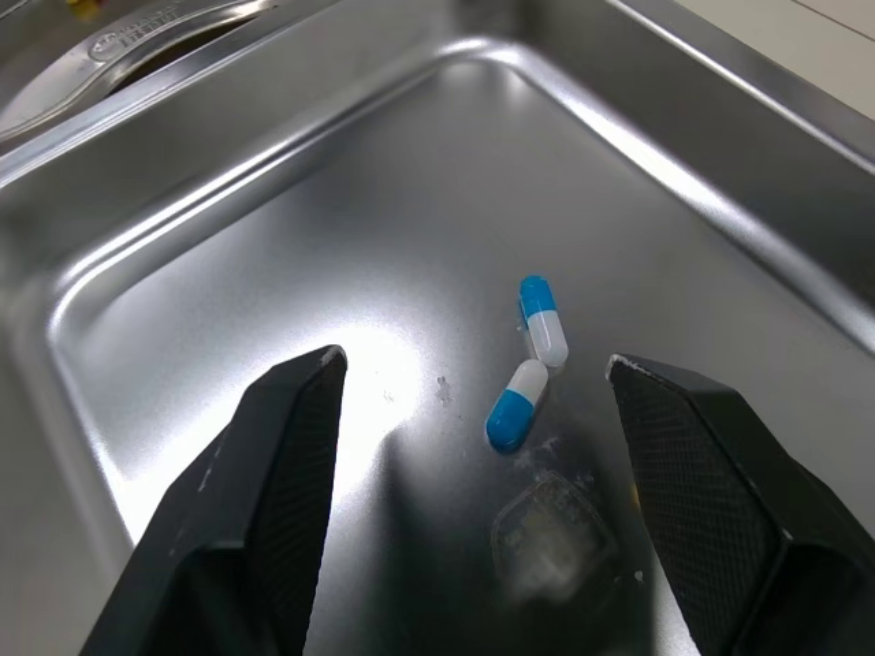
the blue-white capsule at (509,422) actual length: 2 cm
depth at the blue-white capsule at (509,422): 12 cm
